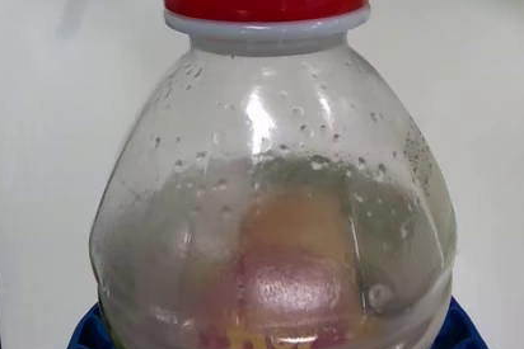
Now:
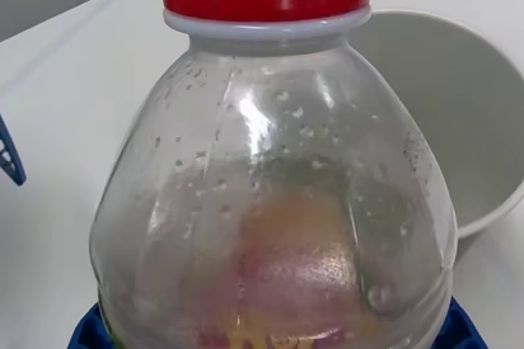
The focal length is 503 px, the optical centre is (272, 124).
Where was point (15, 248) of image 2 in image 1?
out of view
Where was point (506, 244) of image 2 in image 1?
out of view
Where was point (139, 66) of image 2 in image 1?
out of view
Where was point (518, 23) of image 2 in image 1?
out of view
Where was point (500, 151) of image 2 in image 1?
out of view
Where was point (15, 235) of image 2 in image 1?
out of view
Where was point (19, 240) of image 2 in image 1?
out of view
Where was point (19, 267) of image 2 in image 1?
out of view
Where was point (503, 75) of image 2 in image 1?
out of view
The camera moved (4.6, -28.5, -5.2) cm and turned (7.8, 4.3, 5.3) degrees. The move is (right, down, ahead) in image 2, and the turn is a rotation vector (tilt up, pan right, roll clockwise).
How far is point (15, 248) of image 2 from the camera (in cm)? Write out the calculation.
Match in image 1: out of view, so can't triangulate
Depth by eye ~ 57.1 cm
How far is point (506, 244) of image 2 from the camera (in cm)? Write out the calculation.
Match in image 1: out of view, so can't triangulate
Depth by eye ~ 51.3 cm
